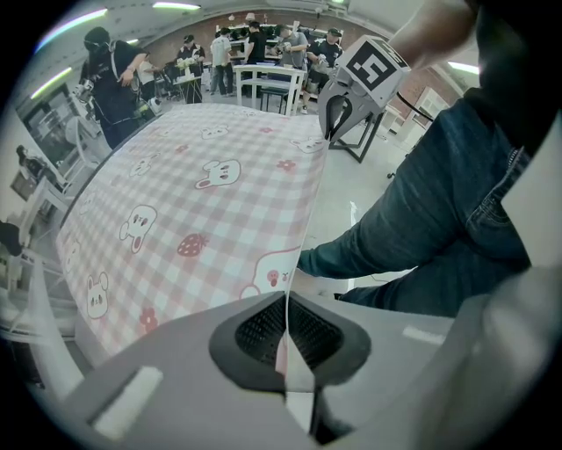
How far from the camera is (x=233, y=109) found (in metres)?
0.38

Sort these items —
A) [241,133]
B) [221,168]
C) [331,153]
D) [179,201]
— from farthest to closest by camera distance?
[331,153] → [241,133] → [221,168] → [179,201]

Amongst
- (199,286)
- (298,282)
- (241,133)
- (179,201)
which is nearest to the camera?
(199,286)

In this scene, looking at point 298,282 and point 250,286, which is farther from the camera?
point 298,282

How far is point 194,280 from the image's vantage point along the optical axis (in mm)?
148

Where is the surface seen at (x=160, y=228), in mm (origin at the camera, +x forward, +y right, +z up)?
(169, -191, -5)

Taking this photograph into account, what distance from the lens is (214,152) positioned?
0.845ft

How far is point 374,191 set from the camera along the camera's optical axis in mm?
1334

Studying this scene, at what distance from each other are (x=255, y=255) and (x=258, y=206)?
80 mm

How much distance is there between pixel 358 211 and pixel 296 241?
48.24 inches

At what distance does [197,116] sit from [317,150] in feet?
1.42

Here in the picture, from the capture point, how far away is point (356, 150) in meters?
1.67

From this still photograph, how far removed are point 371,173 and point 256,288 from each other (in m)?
1.96

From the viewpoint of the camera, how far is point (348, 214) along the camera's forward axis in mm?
1124

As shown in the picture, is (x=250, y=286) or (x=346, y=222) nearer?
(x=250, y=286)

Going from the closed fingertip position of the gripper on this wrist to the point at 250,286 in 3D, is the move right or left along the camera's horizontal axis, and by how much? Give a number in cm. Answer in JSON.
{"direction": "left", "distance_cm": 4.6}

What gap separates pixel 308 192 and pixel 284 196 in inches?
1.82

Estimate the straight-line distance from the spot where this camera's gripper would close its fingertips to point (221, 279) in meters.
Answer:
0.10

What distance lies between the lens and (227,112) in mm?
361

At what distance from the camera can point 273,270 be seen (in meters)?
0.17

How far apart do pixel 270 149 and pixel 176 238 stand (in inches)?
10.34

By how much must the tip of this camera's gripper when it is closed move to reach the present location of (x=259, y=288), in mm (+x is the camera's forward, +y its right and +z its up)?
(47, -34, -27)

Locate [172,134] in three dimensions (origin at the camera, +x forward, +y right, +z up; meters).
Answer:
(0.283, -0.321, 0.273)

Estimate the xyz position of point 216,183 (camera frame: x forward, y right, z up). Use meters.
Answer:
(0.220, -0.115, 0.076)

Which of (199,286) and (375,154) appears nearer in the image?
(199,286)

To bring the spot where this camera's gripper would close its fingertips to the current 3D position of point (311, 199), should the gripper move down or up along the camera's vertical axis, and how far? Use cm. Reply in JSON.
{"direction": "up", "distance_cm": 9.8}

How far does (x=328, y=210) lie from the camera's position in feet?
3.66
